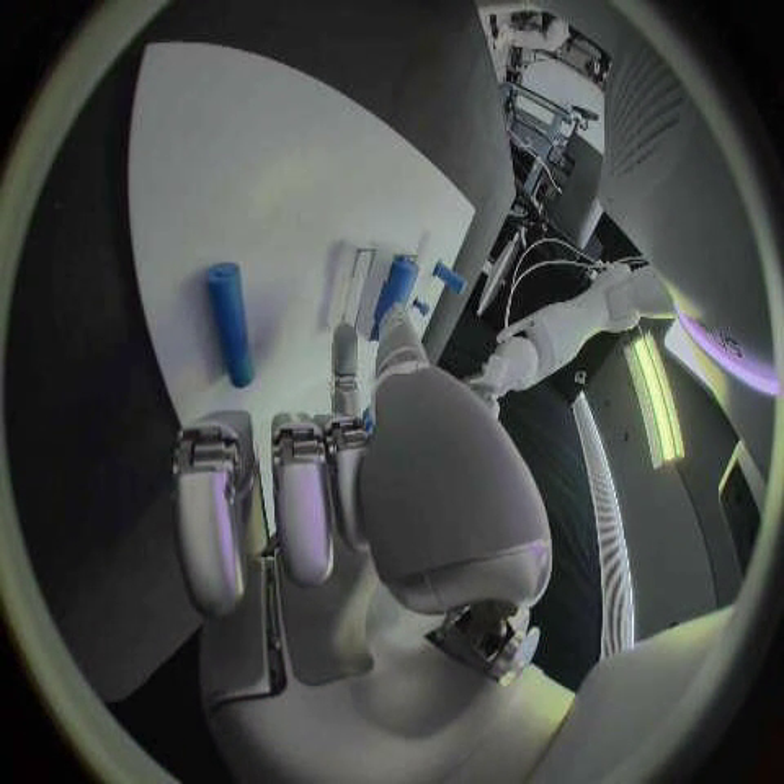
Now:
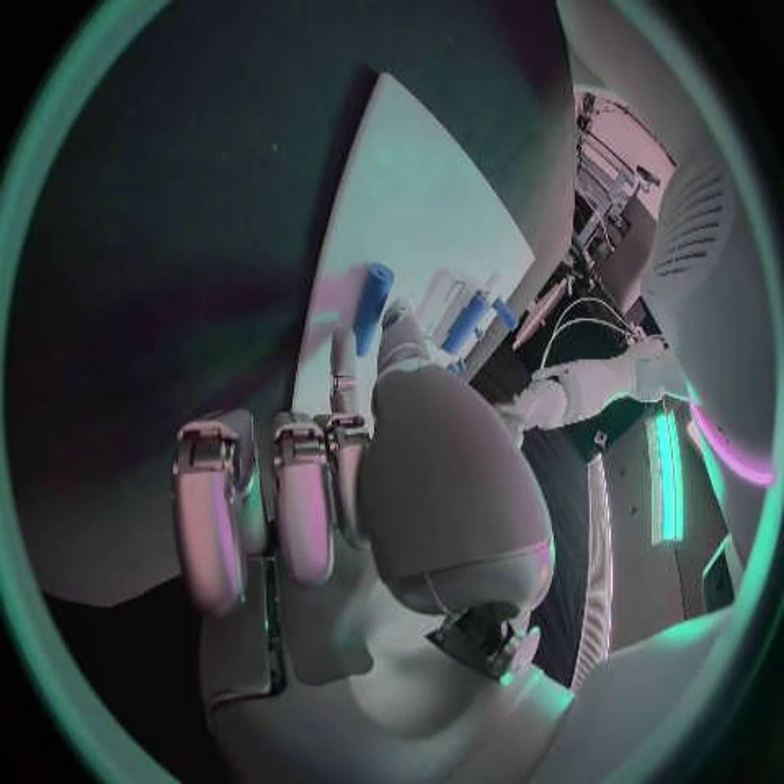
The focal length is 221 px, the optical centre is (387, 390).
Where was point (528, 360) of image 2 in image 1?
[492, 322]
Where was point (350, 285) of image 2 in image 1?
[199, 302]
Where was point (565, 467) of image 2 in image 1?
[549, 413]
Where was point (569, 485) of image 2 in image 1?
[556, 432]
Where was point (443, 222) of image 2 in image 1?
[317, 180]
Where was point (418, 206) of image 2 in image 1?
[265, 168]
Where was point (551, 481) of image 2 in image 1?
[537, 433]
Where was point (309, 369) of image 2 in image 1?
[196, 417]
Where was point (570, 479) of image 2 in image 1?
[556, 425]
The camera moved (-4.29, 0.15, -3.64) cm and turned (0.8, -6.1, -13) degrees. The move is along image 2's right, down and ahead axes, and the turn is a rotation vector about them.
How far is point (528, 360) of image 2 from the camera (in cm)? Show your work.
Match in image 1: (492, 322)
Lens distortion: too large to triangulate
Estimated depth ≈ 227.7 cm
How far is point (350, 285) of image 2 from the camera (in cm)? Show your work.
Match in image 1: (199, 302)
Lens distortion: too large to triangulate
Estimated depth ≈ 11.6 cm
